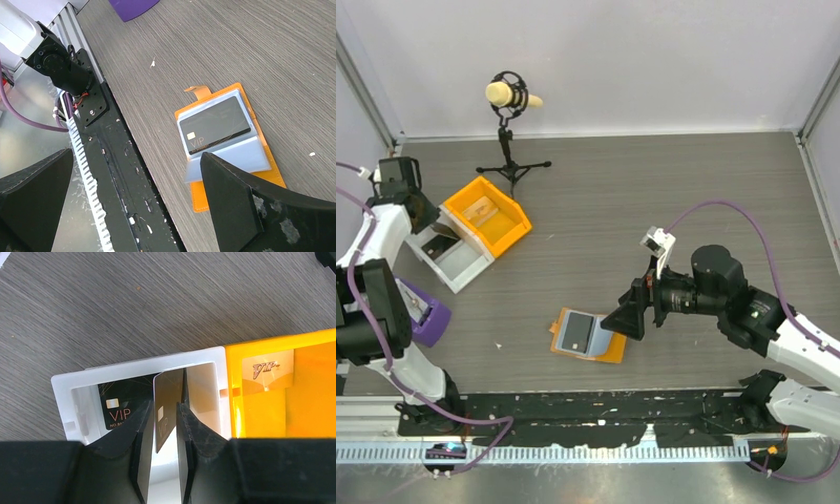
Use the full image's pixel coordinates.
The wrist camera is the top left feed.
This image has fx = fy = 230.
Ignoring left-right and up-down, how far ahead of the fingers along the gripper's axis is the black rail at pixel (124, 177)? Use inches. Around 4.1 inches forward.
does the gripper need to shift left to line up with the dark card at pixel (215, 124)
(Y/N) N
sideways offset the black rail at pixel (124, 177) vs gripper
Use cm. Approximately 2.1 centimeters to the left.
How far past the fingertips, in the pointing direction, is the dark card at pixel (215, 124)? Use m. Estimated 0.121 meters.
